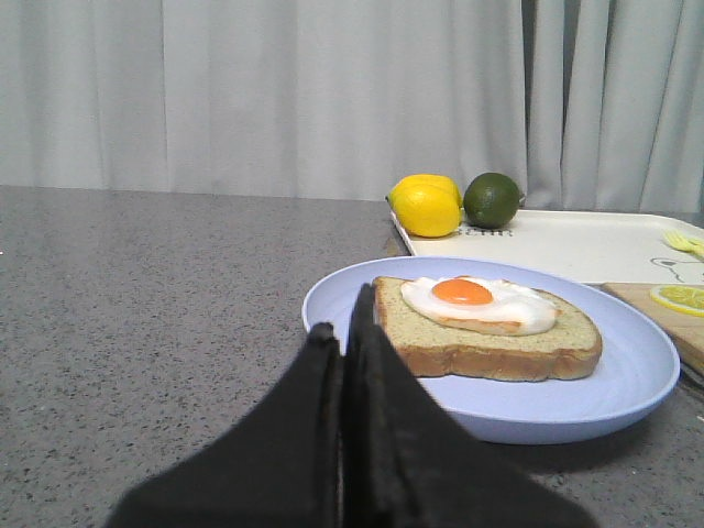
Looking at this photo, is the point at (407, 286) or the point at (688, 469) farther from where the picture was taken?
=> point at (407, 286)
distance camera the point at (655, 495)
Use centimeters. Leave out the unit.
=> 24.3
How far is it from the point at (457, 132) over to the point at (560, 413)? Use centimeters. Leave out the unit.
=> 55.9
